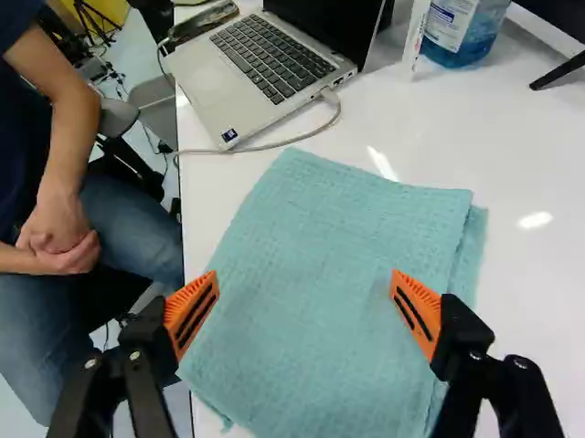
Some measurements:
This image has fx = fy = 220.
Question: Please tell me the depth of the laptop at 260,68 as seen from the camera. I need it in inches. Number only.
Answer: 13.3

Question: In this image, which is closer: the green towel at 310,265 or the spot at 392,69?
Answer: green towel at 310,265

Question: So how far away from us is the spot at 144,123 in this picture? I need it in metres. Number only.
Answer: 1.210

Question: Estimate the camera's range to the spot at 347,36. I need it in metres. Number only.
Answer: 0.299

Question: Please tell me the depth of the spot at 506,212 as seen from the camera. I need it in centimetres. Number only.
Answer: 19.4

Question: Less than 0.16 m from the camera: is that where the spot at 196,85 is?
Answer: no

